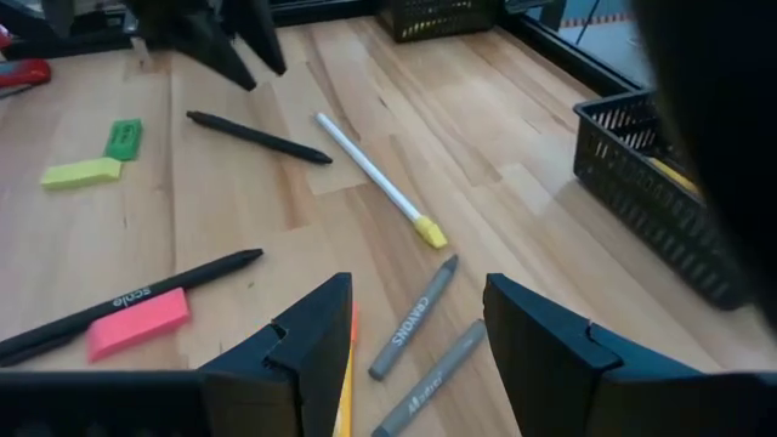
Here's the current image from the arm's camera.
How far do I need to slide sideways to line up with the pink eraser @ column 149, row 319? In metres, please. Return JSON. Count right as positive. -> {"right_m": -0.134}
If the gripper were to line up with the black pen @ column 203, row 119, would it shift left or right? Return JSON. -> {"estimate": "left"}
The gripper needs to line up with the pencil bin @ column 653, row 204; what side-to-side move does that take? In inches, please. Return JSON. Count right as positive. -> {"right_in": 5.8}
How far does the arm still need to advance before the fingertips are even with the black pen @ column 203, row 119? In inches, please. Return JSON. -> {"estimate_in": 9.8}
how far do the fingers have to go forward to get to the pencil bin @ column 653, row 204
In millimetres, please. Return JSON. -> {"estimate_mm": 124}
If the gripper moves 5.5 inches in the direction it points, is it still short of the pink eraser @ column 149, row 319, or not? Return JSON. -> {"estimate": false}
